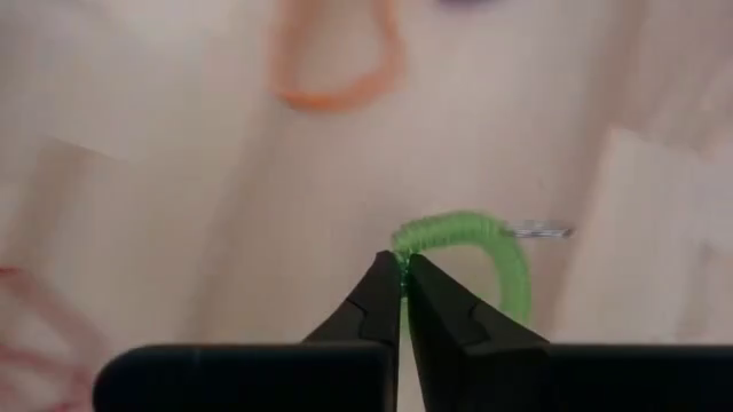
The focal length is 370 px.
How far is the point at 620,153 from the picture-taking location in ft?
0.497

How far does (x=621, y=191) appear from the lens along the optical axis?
15.0 centimetres

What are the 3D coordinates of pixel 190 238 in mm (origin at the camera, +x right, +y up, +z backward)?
(-75, -12, -155)

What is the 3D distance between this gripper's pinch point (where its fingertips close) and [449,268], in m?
0.047

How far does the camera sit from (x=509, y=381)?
0.140ft

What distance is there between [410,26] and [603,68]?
8.3 centimetres

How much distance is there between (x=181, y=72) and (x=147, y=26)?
2.7 cm

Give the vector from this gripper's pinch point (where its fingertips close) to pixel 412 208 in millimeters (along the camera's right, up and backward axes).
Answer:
(8, 19, -43)

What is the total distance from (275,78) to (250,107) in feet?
0.054

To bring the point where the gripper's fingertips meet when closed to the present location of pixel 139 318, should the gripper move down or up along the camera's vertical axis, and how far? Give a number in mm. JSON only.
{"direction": "down", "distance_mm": 26}

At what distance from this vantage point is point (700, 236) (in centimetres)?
14.7

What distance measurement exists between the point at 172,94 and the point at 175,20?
34mm

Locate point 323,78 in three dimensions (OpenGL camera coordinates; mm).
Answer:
(-20, 56, -159)

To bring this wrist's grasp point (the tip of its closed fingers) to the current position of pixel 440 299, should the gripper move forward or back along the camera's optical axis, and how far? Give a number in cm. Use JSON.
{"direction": "back", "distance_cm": 3.4}

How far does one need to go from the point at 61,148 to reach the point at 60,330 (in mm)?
78

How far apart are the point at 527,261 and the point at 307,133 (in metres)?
0.105

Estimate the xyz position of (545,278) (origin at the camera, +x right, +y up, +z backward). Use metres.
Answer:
(0.071, -0.028, -0.148)

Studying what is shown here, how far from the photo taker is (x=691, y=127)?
0.497ft

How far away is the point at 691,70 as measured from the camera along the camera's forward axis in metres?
0.153

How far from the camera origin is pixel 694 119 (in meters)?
0.152

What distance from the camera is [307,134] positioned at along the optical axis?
0.515 ft

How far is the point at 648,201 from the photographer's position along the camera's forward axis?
0.490ft
